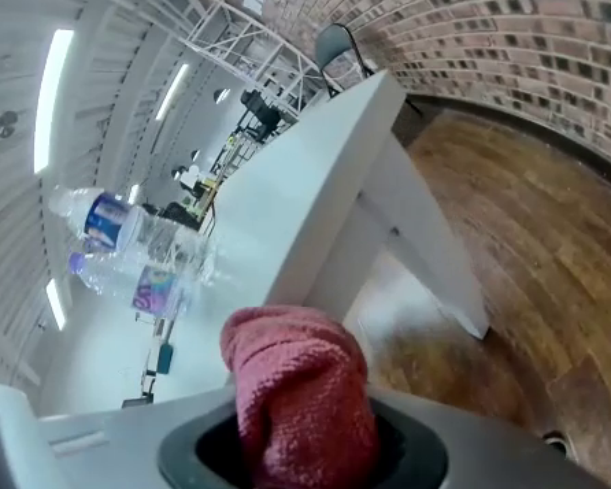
Input: Compute the depth of the point at x=422, y=137 in camera coordinates. Answer in inches. No need to be exact. Just the number.
Output: 44
Input: From where this photo was taken, how far away is the point at x=293, y=214 (inches)? No need to be exact. Just the number.
Output: 5
Input: From where the camera stands, is the point at x=186, y=248 or the point at x=310, y=412 closer?
Output: point at x=310, y=412
Input: Which is further into the scene, the point at x=277, y=278 or the point at x=265, y=100?
Output: point at x=265, y=100
Input: How far off is the point at x=184, y=402 from whoever took this picture (inches)? No need to be exact. Just the number.
Output: 2
Input: dist the point at x=422, y=137 to the point at x=277, y=278 (inches)? No need to be exact. Just the number.
Output: 56
